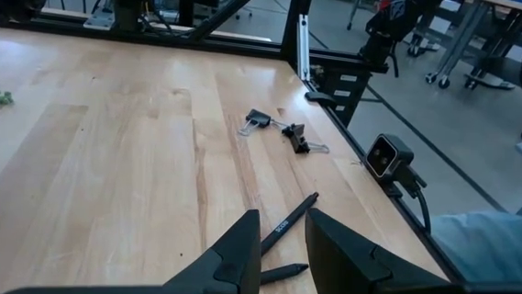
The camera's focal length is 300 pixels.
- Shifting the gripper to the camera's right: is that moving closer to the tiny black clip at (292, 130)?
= yes
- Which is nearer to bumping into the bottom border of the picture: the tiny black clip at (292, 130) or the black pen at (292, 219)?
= the black pen
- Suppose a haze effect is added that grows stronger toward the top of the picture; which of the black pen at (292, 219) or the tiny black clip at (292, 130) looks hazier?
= the tiny black clip
